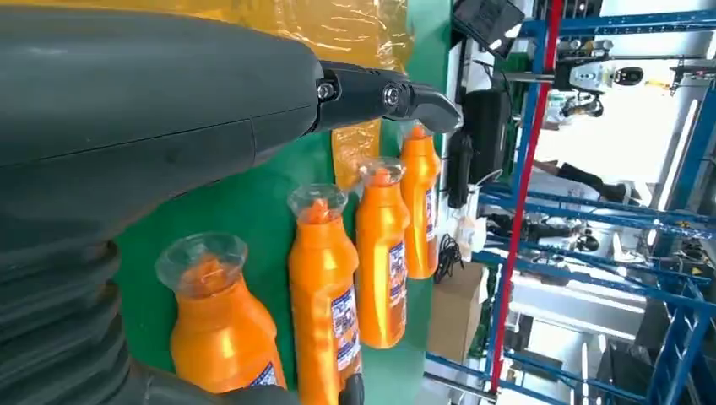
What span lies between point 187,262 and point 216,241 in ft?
0.096

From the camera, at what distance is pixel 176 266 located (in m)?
0.254

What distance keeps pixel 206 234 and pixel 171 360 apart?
4.08 inches

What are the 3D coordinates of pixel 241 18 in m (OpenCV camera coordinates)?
(-0.097, -0.148, 0.287)

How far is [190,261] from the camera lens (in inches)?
10.23

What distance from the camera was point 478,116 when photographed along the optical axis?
0.938 m

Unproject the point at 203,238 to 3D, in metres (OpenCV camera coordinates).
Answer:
(-0.125, 0.026, 0.282)

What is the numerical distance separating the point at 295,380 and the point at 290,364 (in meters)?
0.029

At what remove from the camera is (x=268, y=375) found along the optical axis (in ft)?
1.023

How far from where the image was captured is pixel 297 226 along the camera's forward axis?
384 millimetres

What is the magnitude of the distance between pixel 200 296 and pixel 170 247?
43 mm

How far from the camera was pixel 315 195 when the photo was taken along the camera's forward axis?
380mm

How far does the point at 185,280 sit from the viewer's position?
0.823 feet

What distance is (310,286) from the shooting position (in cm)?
38.3

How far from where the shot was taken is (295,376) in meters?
0.447

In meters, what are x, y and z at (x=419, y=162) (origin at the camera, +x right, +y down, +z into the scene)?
(0.092, -0.069, 0.598)

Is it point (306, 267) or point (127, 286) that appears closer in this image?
point (127, 286)

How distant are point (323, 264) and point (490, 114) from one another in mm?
722
